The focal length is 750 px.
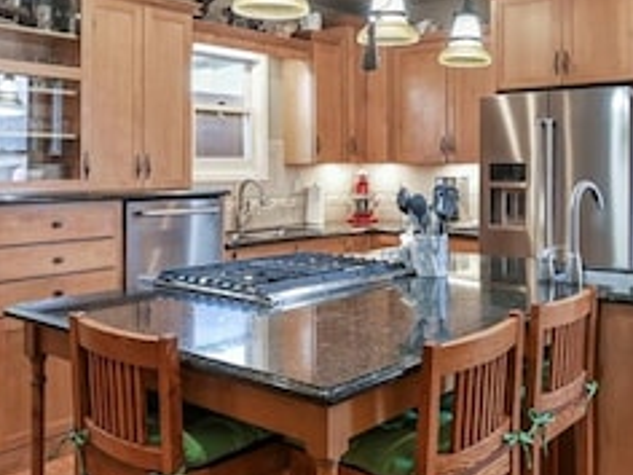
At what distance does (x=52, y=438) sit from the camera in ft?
12.1

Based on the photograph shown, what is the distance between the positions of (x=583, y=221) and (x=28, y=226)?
2738 mm

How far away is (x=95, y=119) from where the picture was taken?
3.98 m

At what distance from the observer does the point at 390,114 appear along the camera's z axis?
529cm

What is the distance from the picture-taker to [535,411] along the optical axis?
1.98 metres

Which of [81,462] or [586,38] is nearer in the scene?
[81,462]

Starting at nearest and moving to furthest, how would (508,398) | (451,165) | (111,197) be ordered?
1. (508,398)
2. (111,197)
3. (451,165)

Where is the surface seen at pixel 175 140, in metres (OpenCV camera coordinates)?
(-0.79, -0.57, 4.32)

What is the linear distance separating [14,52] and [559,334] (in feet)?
9.54

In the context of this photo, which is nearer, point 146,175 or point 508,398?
point 508,398

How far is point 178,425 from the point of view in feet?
5.53

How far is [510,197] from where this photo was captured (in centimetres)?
425

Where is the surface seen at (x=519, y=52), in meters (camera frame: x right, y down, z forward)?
(1.21, -1.10, 4.25)

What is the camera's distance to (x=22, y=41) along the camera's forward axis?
146 inches

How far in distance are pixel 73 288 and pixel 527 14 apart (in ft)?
9.40

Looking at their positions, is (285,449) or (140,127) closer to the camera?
(285,449)

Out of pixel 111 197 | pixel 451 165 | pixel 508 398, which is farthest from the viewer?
pixel 451 165

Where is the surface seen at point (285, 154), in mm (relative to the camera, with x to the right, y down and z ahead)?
(-199, -608, 5309)

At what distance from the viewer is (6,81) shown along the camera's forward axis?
12.0 ft

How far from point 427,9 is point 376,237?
184 cm

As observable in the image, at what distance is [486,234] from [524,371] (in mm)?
2453

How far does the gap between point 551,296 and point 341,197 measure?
11.6 ft

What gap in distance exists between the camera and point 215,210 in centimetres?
418
